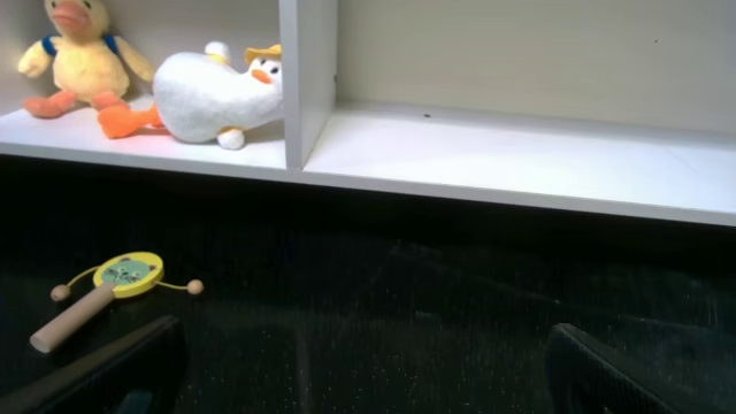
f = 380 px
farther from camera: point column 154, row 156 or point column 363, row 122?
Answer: Point column 363, row 122.
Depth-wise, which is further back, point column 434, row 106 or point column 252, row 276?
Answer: Point column 434, row 106.
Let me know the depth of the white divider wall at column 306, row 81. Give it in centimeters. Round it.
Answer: Roughly 30 centimetres.
